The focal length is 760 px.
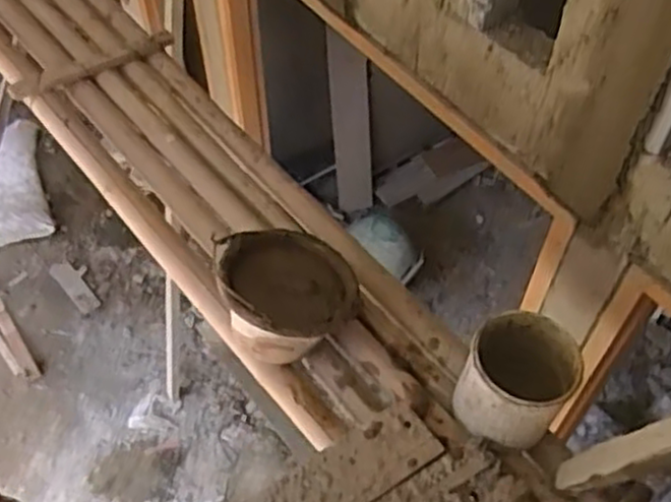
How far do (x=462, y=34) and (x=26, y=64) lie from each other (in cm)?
122.1

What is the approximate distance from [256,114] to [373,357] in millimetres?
1431

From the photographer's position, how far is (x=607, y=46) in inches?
47.71

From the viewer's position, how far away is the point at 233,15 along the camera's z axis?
8.130ft

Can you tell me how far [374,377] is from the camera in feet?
4.886

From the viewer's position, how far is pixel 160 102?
6.539ft

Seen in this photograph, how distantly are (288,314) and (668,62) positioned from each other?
0.722 m

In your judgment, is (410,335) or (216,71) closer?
(410,335)

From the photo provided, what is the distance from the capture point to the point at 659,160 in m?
1.255

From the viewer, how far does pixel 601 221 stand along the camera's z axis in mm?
1418

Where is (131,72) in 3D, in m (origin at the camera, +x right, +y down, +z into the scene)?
(-0.555, -0.485, 2.088)

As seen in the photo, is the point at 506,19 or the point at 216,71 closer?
the point at 506,19

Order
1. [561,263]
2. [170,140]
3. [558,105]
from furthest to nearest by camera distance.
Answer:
[170,140]
[561,263]
[558,105]

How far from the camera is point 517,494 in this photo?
1.301m

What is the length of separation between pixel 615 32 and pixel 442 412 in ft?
2.406

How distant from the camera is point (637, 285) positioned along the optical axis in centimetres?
142.3

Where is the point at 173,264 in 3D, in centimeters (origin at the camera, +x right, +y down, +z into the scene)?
(-35.2, 3.0, 165.6)

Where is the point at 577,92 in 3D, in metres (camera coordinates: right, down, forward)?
(0.416, -0.271, 1.327)

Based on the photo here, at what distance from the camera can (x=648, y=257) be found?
1.372 meters

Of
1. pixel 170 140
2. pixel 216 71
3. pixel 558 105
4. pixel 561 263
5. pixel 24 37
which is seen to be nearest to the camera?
pixel 558 105

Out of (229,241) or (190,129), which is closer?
(229,241)

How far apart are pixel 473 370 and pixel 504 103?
538 mm

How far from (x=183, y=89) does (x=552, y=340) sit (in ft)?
3.977
